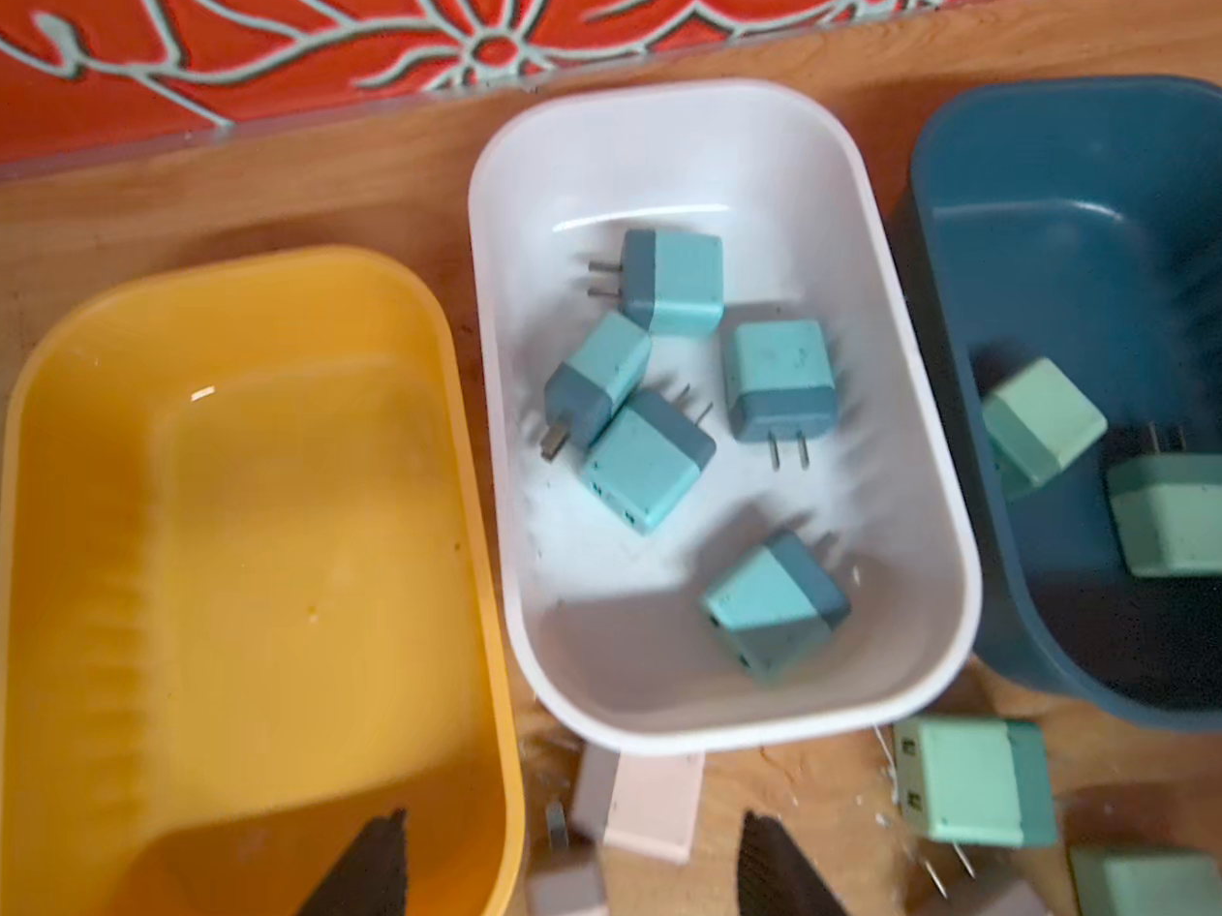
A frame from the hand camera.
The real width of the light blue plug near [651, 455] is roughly 0.040 m.
